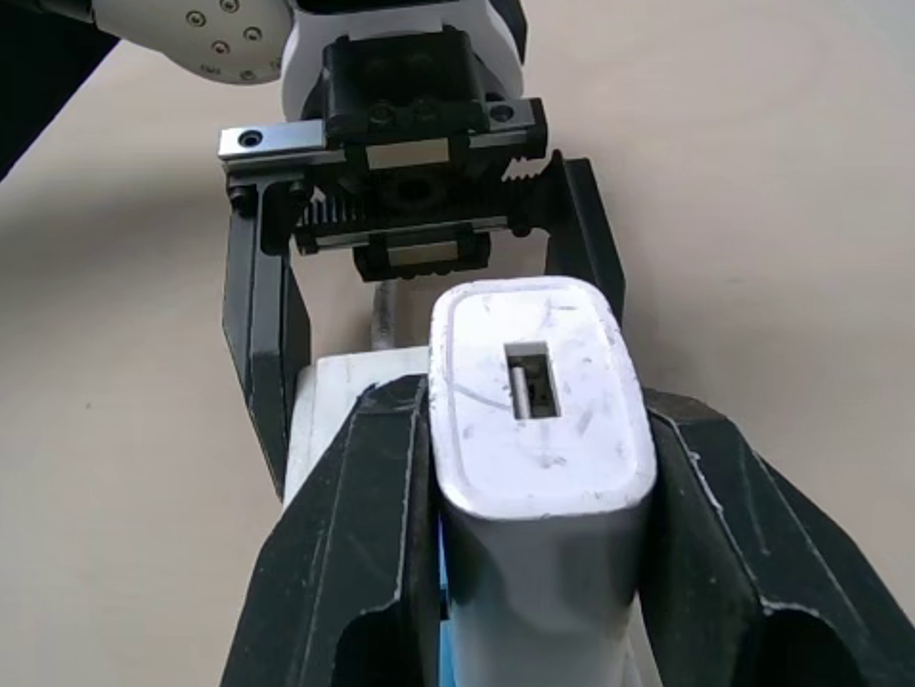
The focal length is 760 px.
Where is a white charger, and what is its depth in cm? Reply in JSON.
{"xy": [536, 404], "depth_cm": 8.4}
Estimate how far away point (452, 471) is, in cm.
7.6
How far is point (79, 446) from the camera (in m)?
0.189
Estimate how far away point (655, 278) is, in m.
0.230
